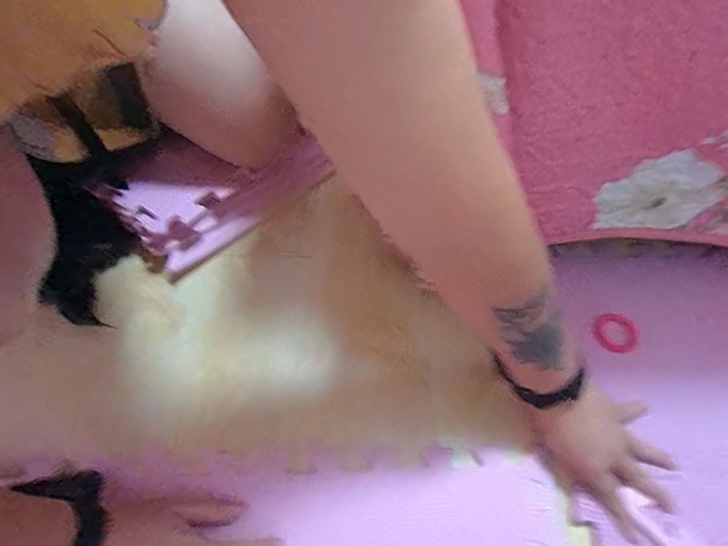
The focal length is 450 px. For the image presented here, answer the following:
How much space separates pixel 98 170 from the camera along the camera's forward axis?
0.56 metres

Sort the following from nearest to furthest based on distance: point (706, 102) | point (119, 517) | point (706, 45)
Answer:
1. point (706, 45)
2. point (706, 102)
3. point (119, 517)

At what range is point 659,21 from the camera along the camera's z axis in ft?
1.00

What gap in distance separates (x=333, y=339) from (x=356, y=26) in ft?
1.32

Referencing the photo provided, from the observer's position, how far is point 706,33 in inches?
12.25

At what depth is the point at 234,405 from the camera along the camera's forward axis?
505 mm

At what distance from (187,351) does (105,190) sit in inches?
8.79

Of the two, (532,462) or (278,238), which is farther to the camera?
(278,238)

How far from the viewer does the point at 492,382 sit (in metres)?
0.49

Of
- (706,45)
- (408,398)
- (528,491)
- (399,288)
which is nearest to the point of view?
(706,45)

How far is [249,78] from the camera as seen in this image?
1.657 ft

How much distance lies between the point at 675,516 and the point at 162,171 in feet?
2.28

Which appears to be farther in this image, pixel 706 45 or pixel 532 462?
pixel 532 462

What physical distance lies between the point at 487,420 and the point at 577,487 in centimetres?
10.6

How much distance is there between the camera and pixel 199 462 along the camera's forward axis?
0.46m

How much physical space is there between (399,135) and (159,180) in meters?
0.44

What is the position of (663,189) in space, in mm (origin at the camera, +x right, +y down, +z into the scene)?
(321, -90, 465)

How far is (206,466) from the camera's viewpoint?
17.93 inches

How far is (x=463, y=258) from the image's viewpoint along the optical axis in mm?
285

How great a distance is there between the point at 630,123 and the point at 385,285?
0.32 m

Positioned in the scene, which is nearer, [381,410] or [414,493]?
[414,493]

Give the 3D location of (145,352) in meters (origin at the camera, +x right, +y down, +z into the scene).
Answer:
(-0.249, 0.091, 0.526)

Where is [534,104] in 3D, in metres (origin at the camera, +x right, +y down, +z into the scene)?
(0.139, -0.137, 0.359)
